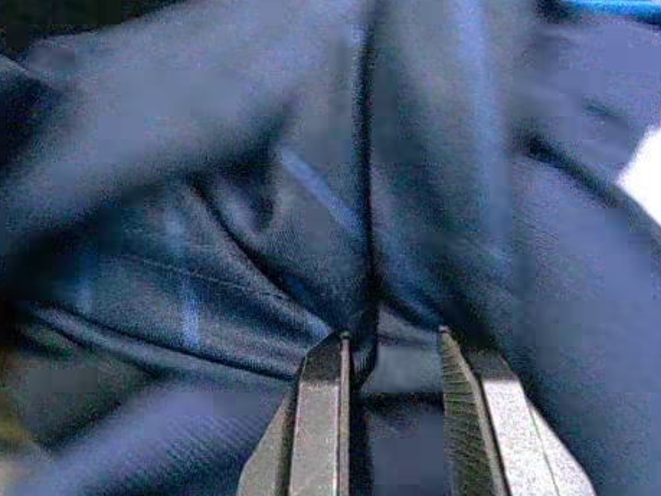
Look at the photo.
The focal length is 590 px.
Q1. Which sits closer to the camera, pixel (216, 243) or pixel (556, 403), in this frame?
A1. pixel (556, 403)

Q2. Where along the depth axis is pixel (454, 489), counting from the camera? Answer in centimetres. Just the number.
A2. 8.6

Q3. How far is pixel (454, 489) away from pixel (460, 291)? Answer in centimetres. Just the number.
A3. 3.6

